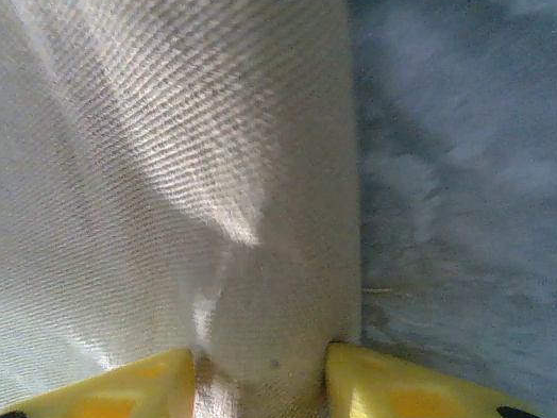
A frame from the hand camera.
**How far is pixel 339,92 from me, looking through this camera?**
7.1 cm

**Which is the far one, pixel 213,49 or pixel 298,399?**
pixel 298,399

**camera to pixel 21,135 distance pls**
10.6 cm

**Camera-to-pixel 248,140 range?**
7.5 cm

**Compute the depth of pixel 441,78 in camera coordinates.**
6.5 cm

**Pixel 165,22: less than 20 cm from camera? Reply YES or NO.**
YES

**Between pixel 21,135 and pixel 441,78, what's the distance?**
10.2 cm

